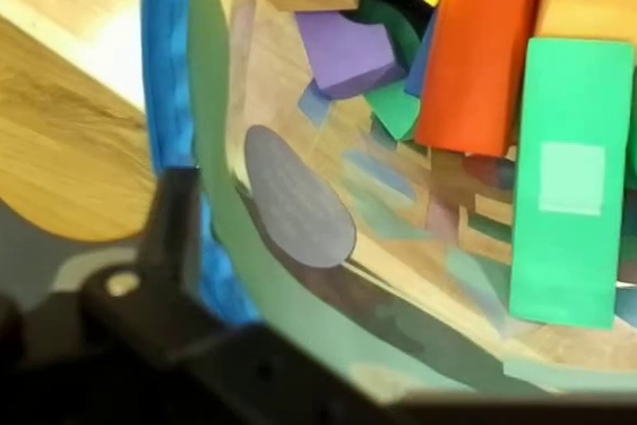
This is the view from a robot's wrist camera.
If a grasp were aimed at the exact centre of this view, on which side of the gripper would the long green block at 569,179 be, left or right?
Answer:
right
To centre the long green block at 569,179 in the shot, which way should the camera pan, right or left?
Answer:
right
